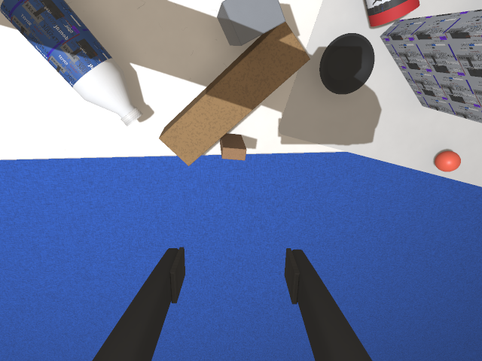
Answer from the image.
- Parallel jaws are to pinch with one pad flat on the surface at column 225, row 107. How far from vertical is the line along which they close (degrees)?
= 0
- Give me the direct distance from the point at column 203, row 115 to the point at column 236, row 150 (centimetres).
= 6.9
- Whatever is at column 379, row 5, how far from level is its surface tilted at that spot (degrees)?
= 57
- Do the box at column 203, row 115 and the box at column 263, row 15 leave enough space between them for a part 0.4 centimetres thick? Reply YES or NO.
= YES
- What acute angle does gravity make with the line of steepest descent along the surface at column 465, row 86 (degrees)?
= 0
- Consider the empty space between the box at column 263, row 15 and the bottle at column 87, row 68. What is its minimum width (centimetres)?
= 15.0
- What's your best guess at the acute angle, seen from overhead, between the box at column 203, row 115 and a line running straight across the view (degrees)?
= 41
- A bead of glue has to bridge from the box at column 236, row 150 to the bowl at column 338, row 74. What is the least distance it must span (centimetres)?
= 15.1
